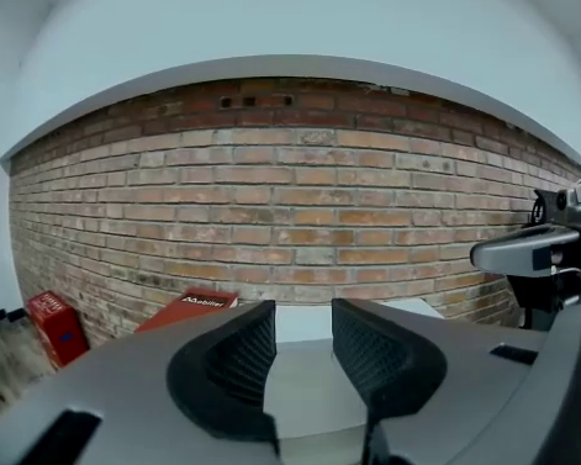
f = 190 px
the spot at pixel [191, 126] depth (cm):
48.5
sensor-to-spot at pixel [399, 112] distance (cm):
44.8
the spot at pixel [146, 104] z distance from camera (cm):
47.7
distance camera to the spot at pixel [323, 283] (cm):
53.3
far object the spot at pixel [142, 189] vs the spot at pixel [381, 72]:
spot at pixel [142, 189]
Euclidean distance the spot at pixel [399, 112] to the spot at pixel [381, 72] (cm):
15.2
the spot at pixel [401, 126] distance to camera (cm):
45.5
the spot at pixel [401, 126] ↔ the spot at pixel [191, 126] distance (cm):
64.8
